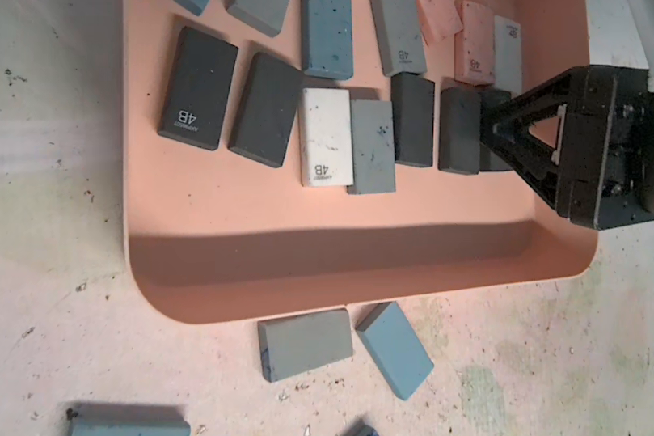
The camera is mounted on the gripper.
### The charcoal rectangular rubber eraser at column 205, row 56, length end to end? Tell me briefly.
Probably 4.5cm.

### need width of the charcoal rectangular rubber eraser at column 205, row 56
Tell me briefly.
Roughly 2.6cm.

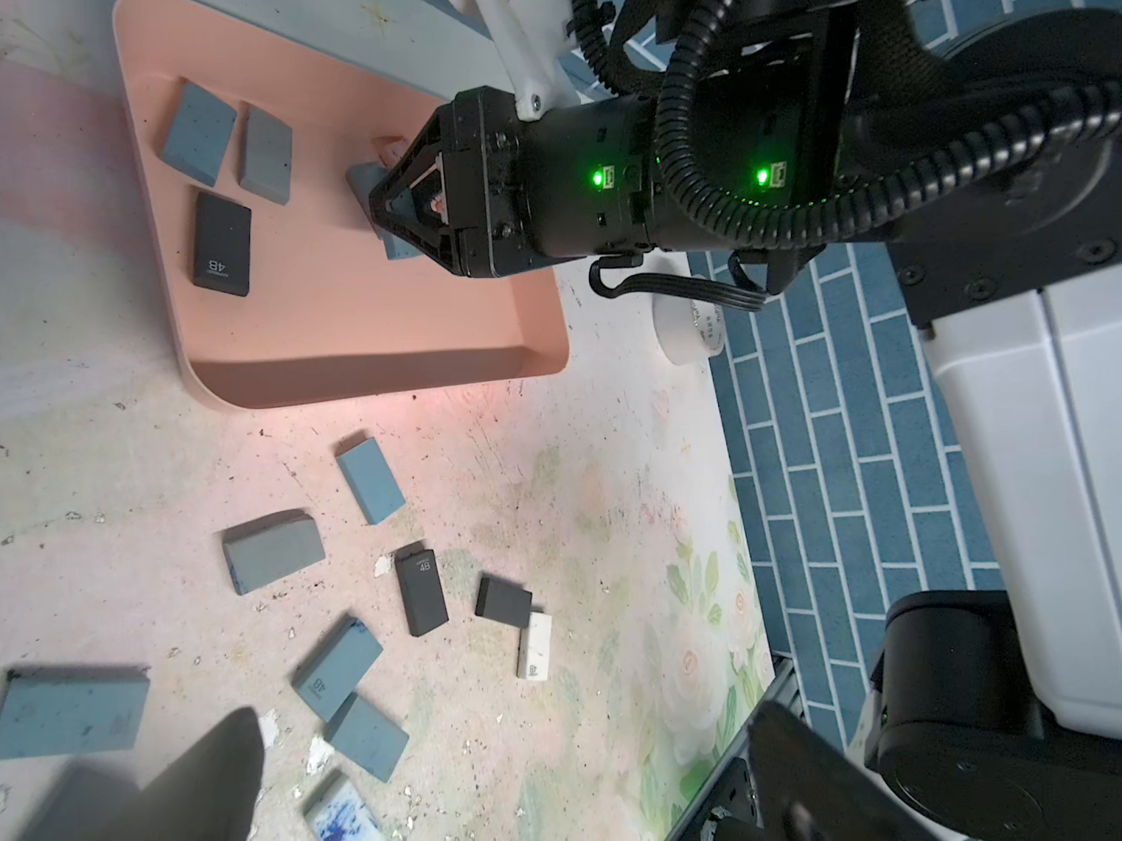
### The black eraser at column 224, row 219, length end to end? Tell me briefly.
Probably 4.8cm.

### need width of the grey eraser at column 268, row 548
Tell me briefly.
Roughly 3.1cm.

